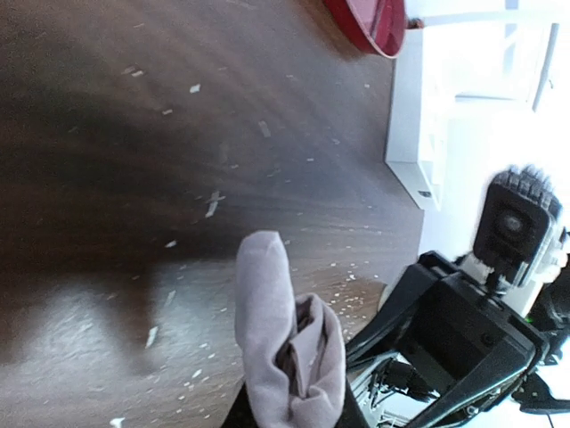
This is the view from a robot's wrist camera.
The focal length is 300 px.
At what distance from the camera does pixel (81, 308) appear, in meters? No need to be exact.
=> The depth is 0.10 meters.
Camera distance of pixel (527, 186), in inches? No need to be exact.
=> I'd say 4 inches.
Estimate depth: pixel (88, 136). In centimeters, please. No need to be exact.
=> Estimated at 10 centimeters.
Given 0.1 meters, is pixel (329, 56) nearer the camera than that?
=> No
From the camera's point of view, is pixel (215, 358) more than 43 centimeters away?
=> No
